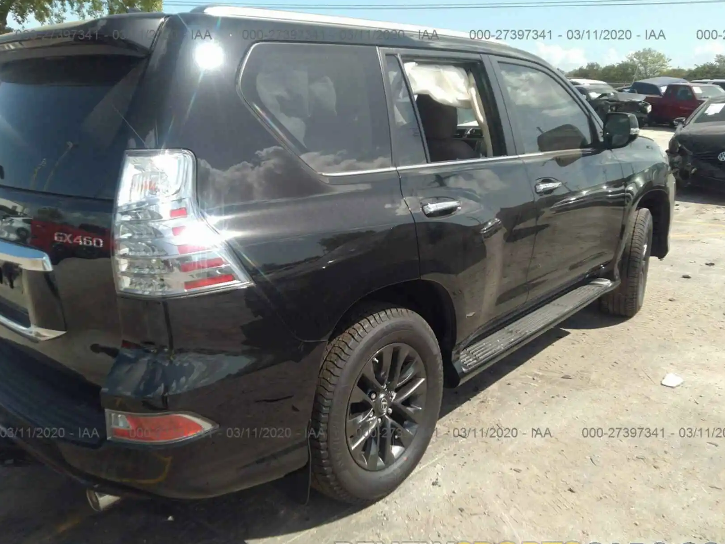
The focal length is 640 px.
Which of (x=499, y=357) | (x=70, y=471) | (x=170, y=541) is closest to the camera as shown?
(x=70, y=471)

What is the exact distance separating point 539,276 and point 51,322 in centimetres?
255

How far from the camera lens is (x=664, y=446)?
330 cm

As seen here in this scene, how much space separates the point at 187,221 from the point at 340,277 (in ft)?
2.00

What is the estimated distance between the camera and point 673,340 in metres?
4.65

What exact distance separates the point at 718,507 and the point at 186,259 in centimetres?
251

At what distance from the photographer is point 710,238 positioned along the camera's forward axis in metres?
7.69

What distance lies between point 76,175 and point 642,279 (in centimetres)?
423

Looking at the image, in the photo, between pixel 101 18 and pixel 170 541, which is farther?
pixel 170 541

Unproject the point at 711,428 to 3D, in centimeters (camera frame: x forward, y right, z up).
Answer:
(348, 187, -83)

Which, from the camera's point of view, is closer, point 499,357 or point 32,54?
point 32,54

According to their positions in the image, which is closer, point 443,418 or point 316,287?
point 316,287

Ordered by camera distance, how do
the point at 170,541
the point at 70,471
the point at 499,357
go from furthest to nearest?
1. the point at 499,357
2. the point at 170,541
3. the point at 70,471

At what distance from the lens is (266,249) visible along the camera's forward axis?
209cm

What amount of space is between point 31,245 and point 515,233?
7.20 feet

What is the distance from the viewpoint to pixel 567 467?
3109 millimetres

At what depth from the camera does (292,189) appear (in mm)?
2242

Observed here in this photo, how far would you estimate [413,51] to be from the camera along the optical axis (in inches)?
115

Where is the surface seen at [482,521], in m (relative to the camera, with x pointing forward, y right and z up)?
(2.71, 0.50, -1.05)

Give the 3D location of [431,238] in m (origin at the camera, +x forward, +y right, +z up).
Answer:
(2.70, 0.29, 0.14)

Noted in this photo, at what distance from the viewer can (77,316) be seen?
6.88ft

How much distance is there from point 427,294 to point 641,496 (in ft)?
4.29

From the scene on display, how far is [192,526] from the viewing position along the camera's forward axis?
2.63m
